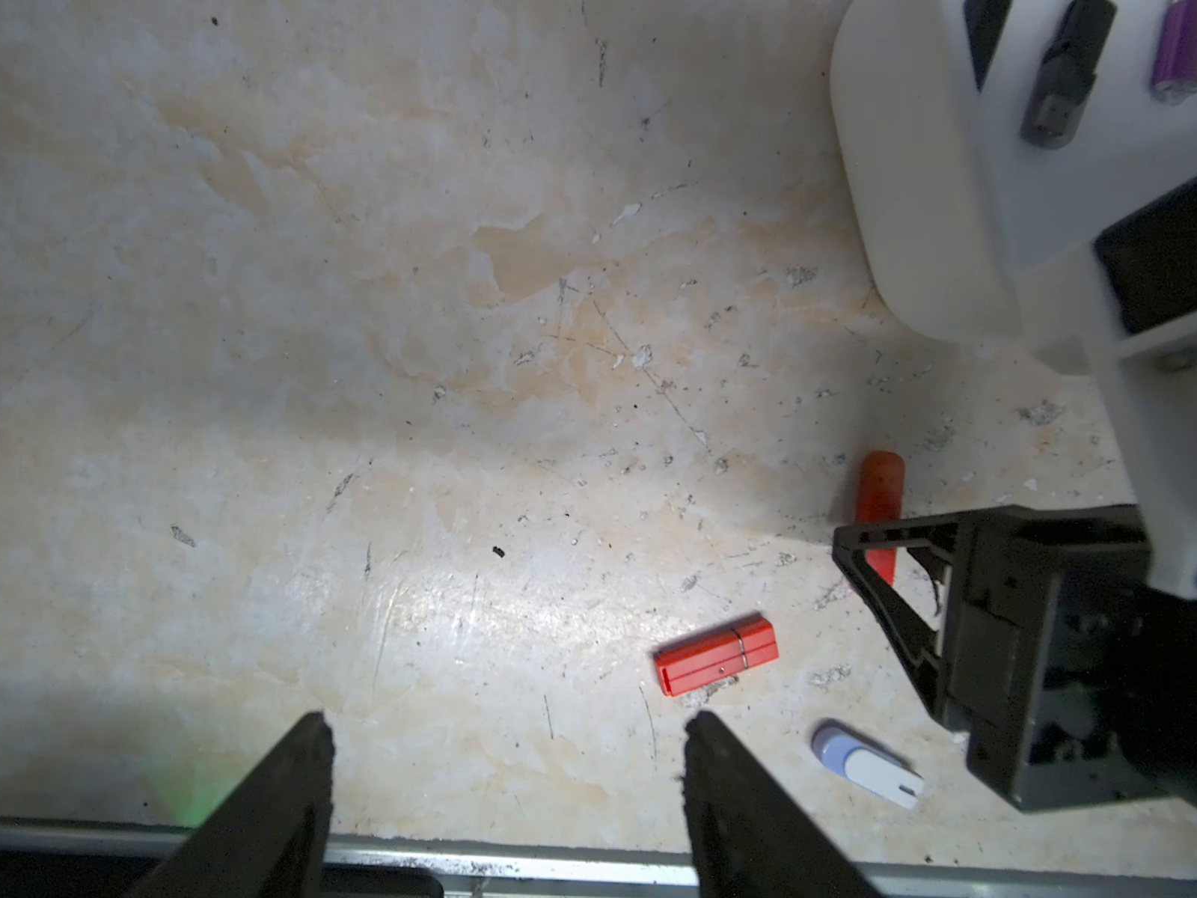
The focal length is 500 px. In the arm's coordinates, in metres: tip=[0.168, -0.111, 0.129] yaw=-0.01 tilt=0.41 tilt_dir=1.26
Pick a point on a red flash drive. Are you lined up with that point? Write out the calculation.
Red flash drive: at (723, 652)
Spot straight below the gripper: (493, 553)
Error right in the image ≈ 0.101 m
Error up in the image ≈ -0.046 m
Image right, in the arm's axes = (cos(yaw), sin(yaw)) = (cos(-0.01), sin(-0.01)) = (1.000, -0.010)
Image up, in the arm's axes = (-sin(yaw), cos(yaw)) = (0.010, 1.000)
Move = error right × image right + error up × image up = 0.101 × (1.000, -0.010) + (-0.046) × (0.010, 1.000) = (0.101, -0.047) m
Target = tip + move = (0.168, -0.111) + (0.101, -0.047) = (0.269, -0.158) m
Distance to move = √(0.101² + (-0.047)²) = 0.111 m
Lined up (within 0.02 m)? 0.111 ≥ 0.02, so no
